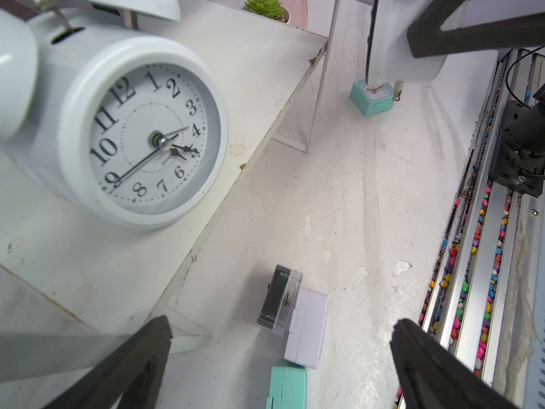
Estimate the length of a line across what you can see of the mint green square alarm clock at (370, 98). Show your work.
Real size ≈ 7.8 cm
Edge pixels: (349, 95), (393, 102)
Size in pixels = √((393 − 349)² + (102 − 95)²) = 45 px
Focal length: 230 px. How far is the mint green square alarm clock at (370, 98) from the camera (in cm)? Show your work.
Distance = focal length × real size ÷ size in pixels = 230 × 7.8 ÷ 45 = 39.9 cm
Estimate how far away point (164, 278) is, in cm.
12.8
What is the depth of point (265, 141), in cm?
18.2
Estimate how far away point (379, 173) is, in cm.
36.9
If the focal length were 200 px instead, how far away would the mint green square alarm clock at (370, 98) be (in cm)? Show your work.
Distance = focal length × real size ÷ size in pixels = 200 × 7.8 ÷ 45 = 34.7 cm
